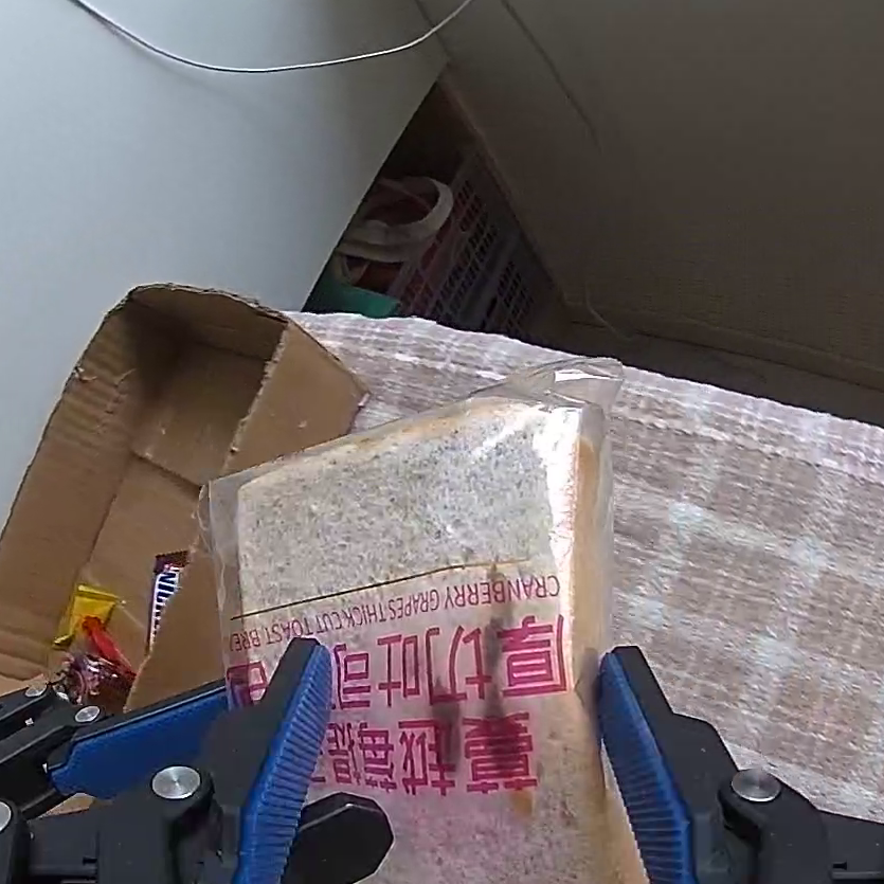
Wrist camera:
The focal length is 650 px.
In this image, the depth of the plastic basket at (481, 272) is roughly 817 millimetres.
